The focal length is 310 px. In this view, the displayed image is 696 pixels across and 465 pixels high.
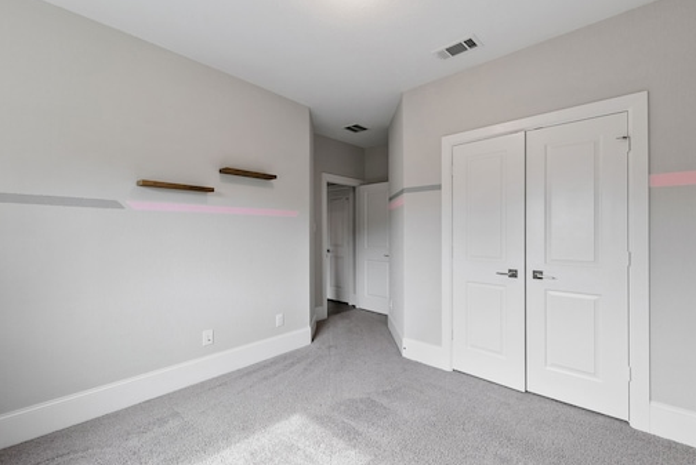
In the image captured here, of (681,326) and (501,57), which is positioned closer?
(681,326)

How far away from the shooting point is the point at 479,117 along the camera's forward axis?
8.76ft

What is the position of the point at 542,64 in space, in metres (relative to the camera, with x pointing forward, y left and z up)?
(2.33, -1.49, 1.28)

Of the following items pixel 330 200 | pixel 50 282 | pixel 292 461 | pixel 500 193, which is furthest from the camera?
pixel 330 200

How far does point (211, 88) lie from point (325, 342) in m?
2.81

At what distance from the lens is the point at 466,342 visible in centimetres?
274

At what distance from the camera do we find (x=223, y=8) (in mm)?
2104

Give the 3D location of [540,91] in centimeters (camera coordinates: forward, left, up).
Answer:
(233, -148, 107)

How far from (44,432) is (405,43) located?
11.8 ft

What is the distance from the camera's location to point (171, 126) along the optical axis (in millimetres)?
2630

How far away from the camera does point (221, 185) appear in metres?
2.92

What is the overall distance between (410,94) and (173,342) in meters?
3.12

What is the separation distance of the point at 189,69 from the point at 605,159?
3260 mm

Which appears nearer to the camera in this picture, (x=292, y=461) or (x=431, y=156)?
(x=292, y=461)

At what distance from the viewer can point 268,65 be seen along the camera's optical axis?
2.80 m

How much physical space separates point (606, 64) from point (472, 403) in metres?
2.56

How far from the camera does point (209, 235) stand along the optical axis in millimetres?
2827

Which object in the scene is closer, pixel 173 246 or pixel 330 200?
pixel 173 246

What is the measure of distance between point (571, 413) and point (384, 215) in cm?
324

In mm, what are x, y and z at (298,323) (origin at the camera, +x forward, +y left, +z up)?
(3525, 528, -1024)

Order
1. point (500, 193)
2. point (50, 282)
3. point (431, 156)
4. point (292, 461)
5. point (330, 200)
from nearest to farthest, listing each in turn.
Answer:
point (292, 461)
point (50, 282)
point (500, 193)
point (431, 156)
point (330, 200)

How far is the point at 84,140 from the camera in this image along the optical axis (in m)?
2.23

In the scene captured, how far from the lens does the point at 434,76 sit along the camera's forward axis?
2909 mm
